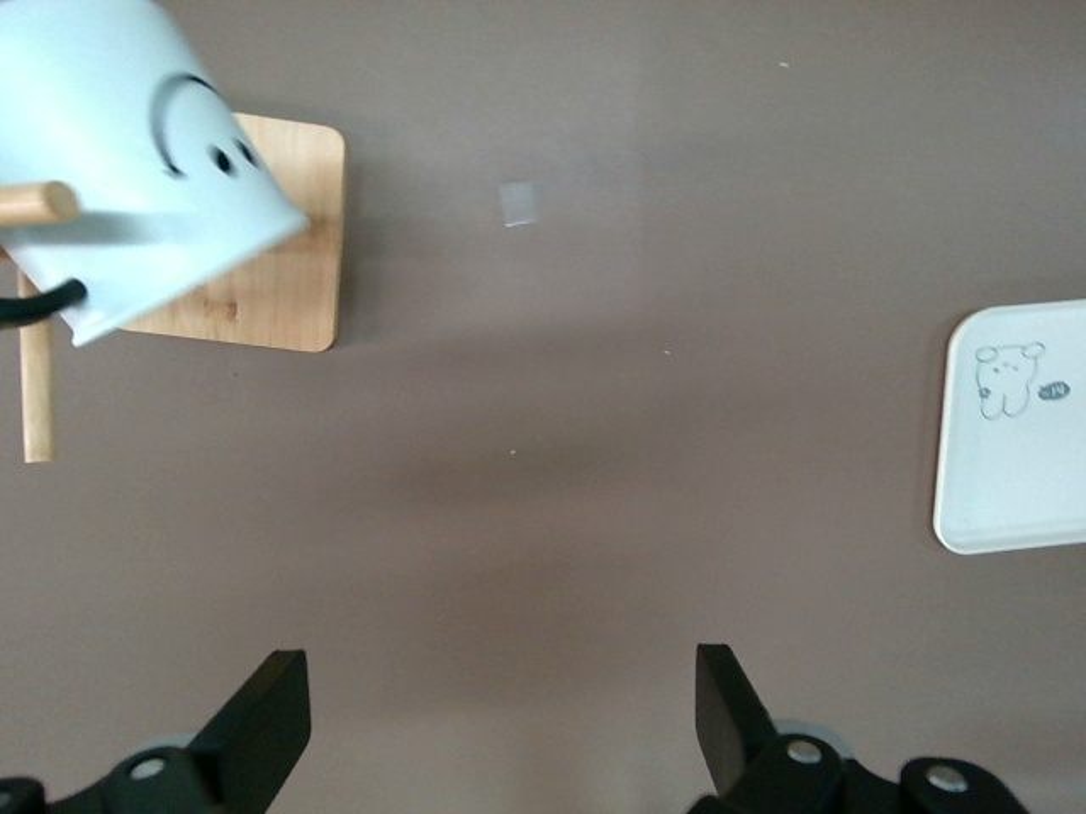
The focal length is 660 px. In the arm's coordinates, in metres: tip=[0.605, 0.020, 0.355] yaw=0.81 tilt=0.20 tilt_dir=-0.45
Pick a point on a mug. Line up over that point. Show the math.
Mug: pixel (114, 114)
Going straight down, the gripper lands at: (504, 364)
Gap right in the picture ≈ -0.108 m
Gap up in the picture ≈ 0.138 m
Picture right, in the arm's axes = (cos(yaw), sin(yaw)) = (cos(0.81), sin(0.81)) = (0.689, 0.724)
Picture up, in the arm's axes = (-sin(yaw), cos(yaw)) = (-0.724, 0.689)
Move = gap right · picture right + gap up · picture up = -0.108 · (0.689, 0.724) + 0.138 · (-0.724, 0.689) = (-0.174, 0.017) m
Target = tip + move = (0.605, 0.020) + (-0.174, 0.017) = (0.431, 0.037) m
Distance to move = √((-0.174)² + 0.017²) = 0.175 m
Lined up before moving (within 0.02 m)? 0.175 ≥ 0.02, so no
